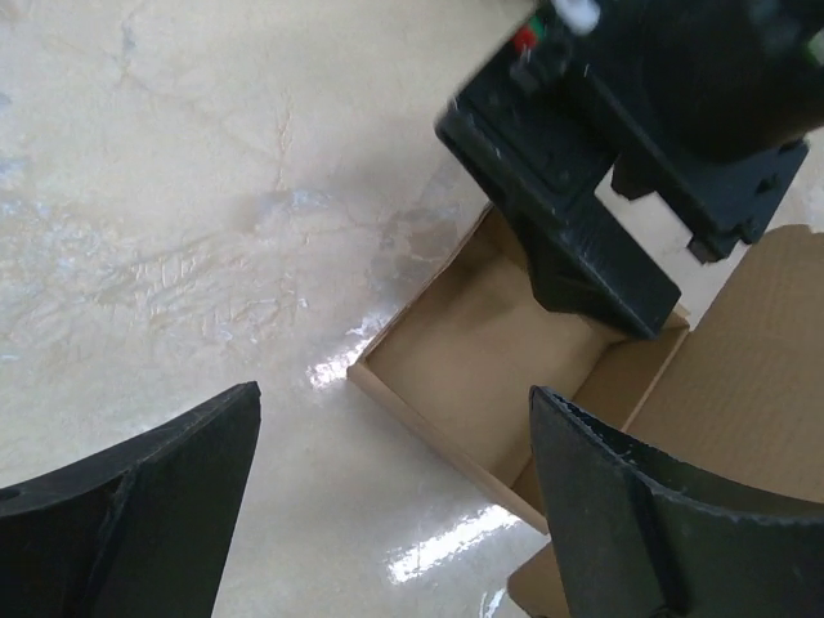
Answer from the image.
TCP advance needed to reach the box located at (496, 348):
8.3 centimetres
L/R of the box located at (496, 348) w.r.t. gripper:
right
